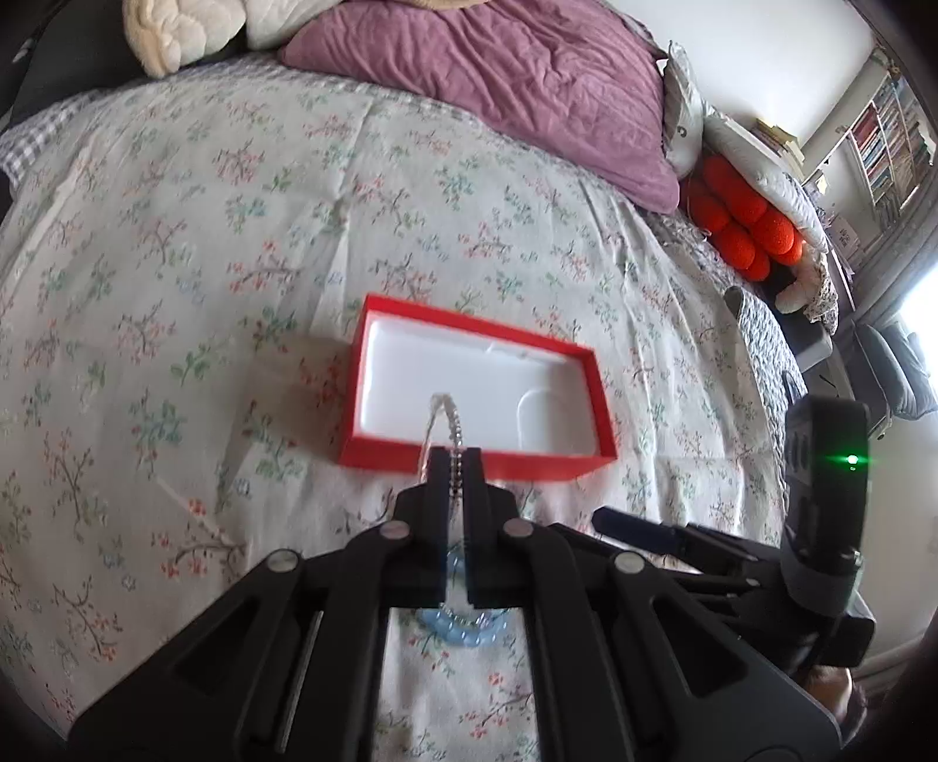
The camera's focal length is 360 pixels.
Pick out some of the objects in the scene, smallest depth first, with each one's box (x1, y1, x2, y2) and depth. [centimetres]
- blue bead bracelet: [416, 549, 508, 648]; 19.0 cm
- red box: [338, 294, 617, 481]; 24.7 cm
- gray pillow: [663, 42, 704, 179]; 54.4 cm

